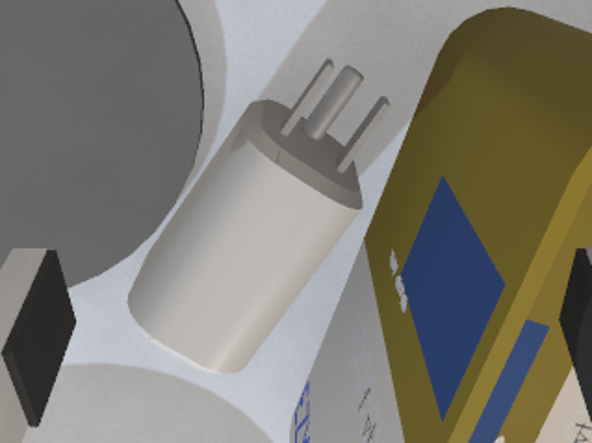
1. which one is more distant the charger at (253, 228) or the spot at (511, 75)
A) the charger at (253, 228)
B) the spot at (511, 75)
A
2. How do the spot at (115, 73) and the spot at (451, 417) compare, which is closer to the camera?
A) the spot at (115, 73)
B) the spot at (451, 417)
B
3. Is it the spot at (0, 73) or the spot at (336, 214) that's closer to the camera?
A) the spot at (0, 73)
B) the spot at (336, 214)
B
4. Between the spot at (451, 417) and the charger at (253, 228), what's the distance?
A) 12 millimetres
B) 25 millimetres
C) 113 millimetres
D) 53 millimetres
D
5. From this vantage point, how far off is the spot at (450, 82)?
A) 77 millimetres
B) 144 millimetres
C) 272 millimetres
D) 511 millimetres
B
